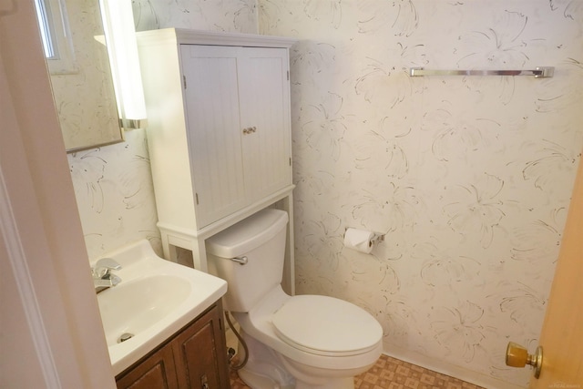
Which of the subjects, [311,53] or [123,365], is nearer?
[123,365]

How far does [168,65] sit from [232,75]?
0.28 metres

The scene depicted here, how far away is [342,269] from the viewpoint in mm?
2094

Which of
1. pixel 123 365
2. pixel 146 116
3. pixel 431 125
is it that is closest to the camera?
pixel 123 365

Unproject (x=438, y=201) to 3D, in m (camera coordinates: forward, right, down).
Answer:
(1.73, 0.66, 0.03)

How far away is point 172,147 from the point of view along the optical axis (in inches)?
53.8

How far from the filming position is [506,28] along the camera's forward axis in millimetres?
1433

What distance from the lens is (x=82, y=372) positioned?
0.54m

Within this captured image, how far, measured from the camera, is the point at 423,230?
71.2 inches

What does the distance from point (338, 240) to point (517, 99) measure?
104 centimetres

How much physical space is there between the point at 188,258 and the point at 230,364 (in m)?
0.69

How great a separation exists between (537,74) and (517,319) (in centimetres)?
104

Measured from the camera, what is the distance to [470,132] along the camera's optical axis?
1593 mm

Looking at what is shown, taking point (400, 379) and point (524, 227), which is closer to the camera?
point (524, 227)

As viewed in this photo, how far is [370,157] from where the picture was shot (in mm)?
1831

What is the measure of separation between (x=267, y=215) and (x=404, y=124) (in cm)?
75

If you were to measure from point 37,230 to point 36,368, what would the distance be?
0.18m

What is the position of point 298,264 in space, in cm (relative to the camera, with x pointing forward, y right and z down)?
(223, 4, 40)

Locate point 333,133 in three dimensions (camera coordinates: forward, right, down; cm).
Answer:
(189, 21, -30)

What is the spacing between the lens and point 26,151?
1.43 feet

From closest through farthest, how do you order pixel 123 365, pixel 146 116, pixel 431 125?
pixel 123 365
pixel 146 116
pixel 431 125

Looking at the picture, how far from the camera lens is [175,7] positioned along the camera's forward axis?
4.84 ft

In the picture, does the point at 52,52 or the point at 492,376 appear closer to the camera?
the point at 52,52
